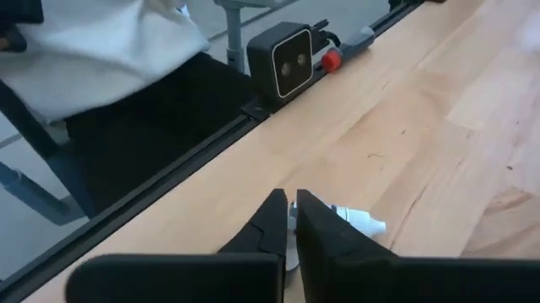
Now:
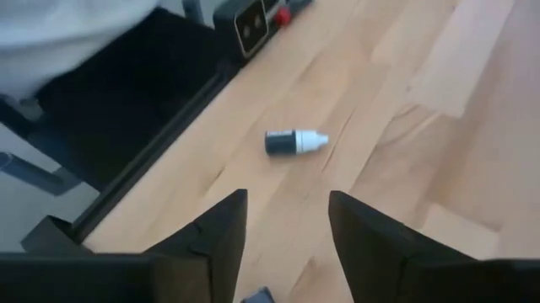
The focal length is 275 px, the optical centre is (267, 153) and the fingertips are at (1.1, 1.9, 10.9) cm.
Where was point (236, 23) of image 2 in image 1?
[274, 55]
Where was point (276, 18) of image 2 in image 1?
[324, 61]
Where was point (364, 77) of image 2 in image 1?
[438, 142]
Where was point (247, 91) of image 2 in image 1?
[276, 141]
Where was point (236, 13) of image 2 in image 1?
[276, 43]
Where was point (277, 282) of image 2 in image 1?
out of view
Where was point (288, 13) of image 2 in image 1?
[339, 59]
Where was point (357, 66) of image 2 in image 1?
[427, 128]
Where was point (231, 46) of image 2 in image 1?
[264, 84]
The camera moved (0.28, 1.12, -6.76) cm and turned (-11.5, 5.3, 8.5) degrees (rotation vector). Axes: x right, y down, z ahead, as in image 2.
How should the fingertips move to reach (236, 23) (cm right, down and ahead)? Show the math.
In image 1: (274, 55)
Lens distortion: small
Corrected for the turn = (274, 55) rotated by (11.5, -5.3, -8.5) degrees = (227, -11)
Parallax in y = -11 - 23 = -34 px
Pixels from centre = -11 - 153 = -164 px
Depth = (focal length * move down - pixels from centre * move ahead) / parallax = (275 * 1.12 - (-164) * (-6.76)) / (-34) = (308 - 1108.64) / (-34) = -800.64 / (-34) = 23.5 cm
Right of the camera = (x - centre x) * depth / focal length = (236 - 267) * 23.5 / 275 = -2.6 cm
Down from the camera = (y - centre y) * depth / focal length = (23 - 153) * 23.5 / 275 = -11.1 cm
Offset = (right, down, depth) - fingertips = (-2.6, -11.1, 23.5) - (1.1, 1.9, 10.9) = (-3.7, -13.0, 12.6) cm
Between the fingers? no
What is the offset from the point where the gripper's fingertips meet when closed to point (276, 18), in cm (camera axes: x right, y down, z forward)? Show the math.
In image 1: (324, 61)
Lens distortion: small
Corrected for the turn = (324, 61) rotated by (11.5, -5.3, -8.5) degrees = (282, -10)
Parallax in y = -10 - 18 = -28 px
Pixels from centre = -10 - 153 = -163 px
Depth = (focal length * move down - pixels from centre * move ahead) / parallax = (275 * 1.12 - (-163) * (-6.76)) / (-28) = (308 - 1101.88) / (-28) = -793.88 / (-28) = 28.4 cm
Right of the camera = (x - centre x) * depth / focal length = (276 - 267) * 28.4 / 275 = 0.9 cm
Down from the camera = (y - centre y) * depth / focal length = (18 - 153) * 28.4 / 275 = -13.9 cm
Offset = (right, down, depth) - fingertips = (0.9, -13.9, 28.4) - (1.1, 1.9, 10.9) = (-0.2, -15.8, 17.5) cm
Between the fingers? no
